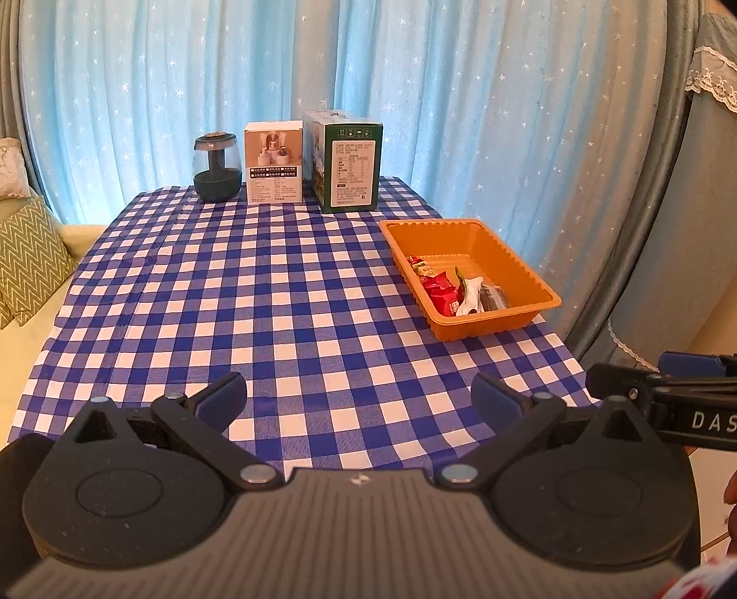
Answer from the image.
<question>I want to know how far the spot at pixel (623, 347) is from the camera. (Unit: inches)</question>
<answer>40.3 in</answer>
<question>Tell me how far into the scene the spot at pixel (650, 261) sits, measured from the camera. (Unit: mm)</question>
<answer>925 mm</answer>
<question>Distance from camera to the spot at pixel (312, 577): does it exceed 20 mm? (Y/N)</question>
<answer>Y</answer>
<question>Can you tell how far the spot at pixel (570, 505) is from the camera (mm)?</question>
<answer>44 mm</answer>
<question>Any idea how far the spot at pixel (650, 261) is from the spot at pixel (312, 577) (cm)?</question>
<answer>140.8 cm</answer>
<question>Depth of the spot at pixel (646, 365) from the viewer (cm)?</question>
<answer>95.3 cm</answer>
